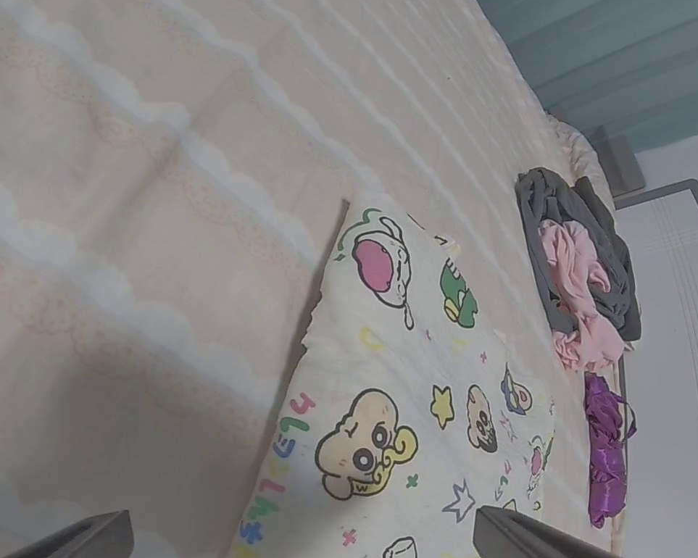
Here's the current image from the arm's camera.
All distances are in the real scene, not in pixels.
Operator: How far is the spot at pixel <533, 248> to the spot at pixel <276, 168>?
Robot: My estimate is 428 millimeters.
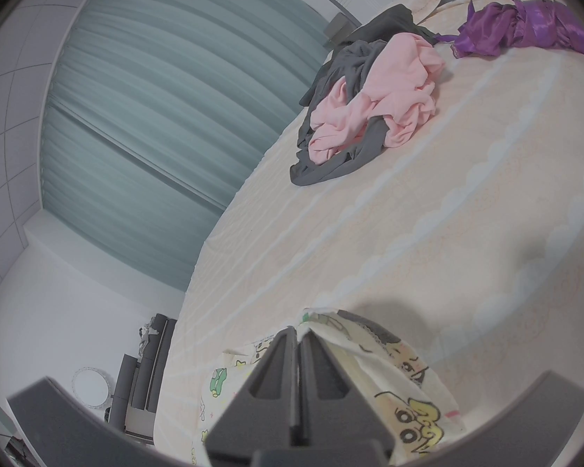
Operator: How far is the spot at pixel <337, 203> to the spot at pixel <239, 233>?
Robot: My estimate is 409 millimeters.
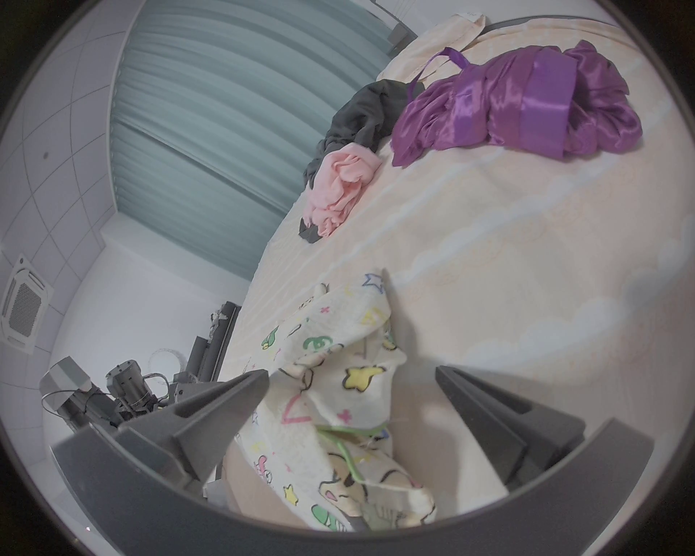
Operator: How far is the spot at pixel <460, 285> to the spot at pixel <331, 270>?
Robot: My estimate is 190 millimeters.
